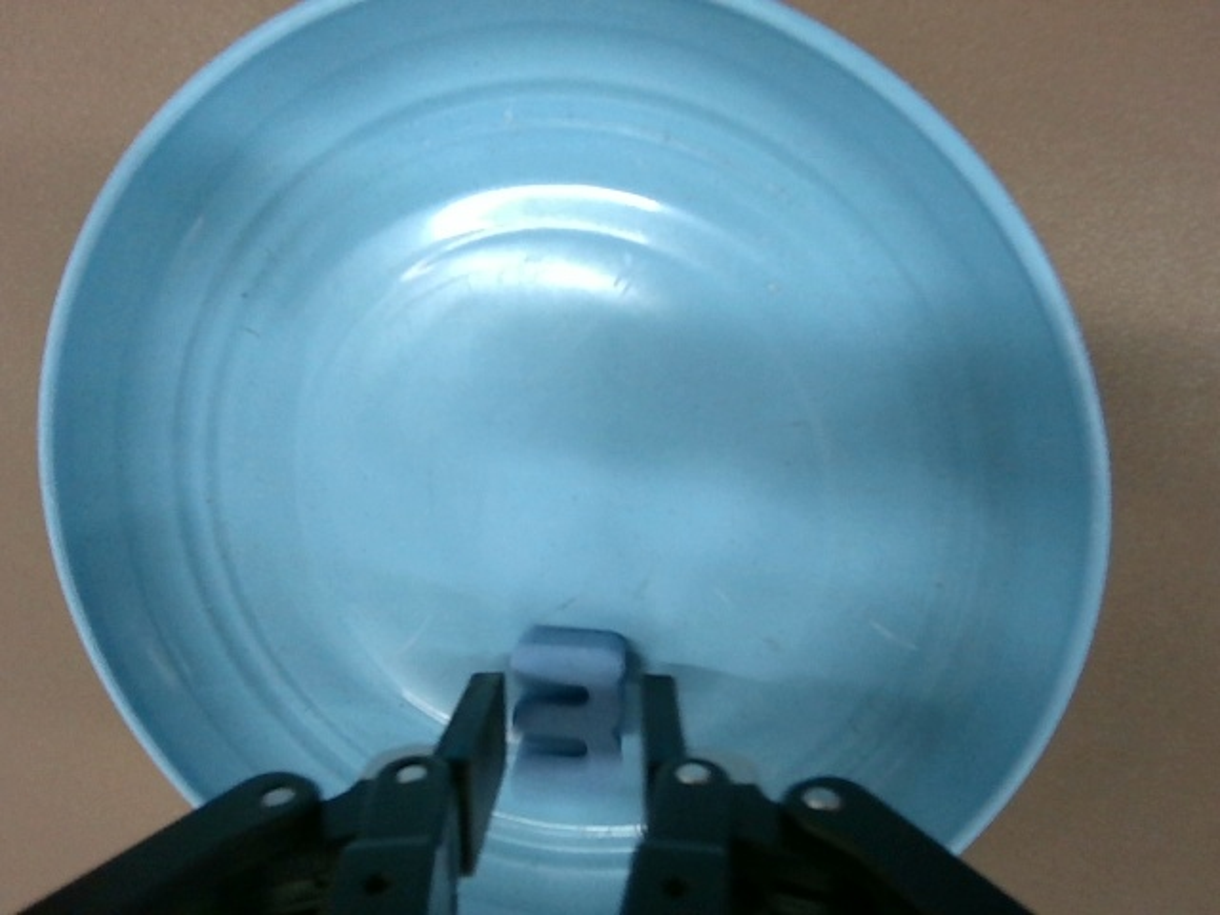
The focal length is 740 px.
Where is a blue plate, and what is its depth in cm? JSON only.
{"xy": [485, 319], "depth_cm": 14.8}
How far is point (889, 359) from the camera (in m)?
0.136
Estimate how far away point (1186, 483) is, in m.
0.142
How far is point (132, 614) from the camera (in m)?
0.158
